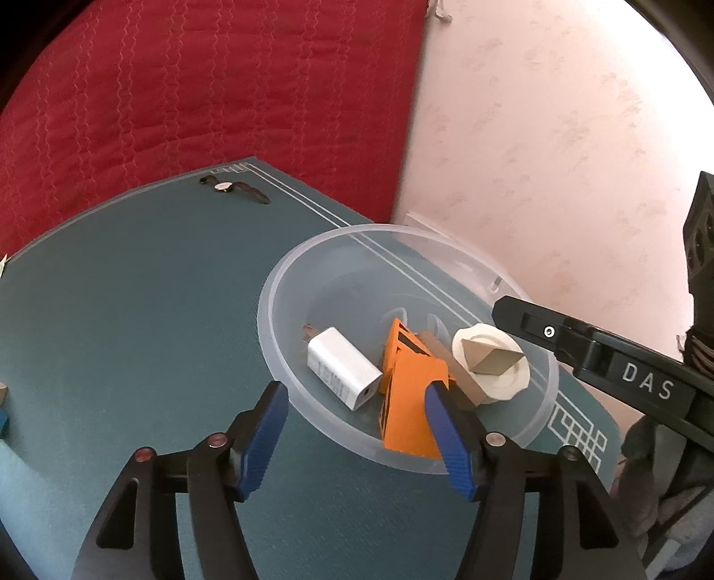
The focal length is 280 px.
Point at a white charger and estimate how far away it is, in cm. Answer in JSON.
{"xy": [341, 367], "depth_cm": 14.8}
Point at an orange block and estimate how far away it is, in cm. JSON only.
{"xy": [408, 401], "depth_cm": 11.9}
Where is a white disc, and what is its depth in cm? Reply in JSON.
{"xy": [512, 385], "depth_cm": 16.2}
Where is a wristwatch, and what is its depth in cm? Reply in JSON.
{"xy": [222, 187], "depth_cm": 36.4}
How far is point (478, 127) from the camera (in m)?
0.583
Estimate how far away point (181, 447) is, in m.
0.121
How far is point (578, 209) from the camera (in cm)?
47.1
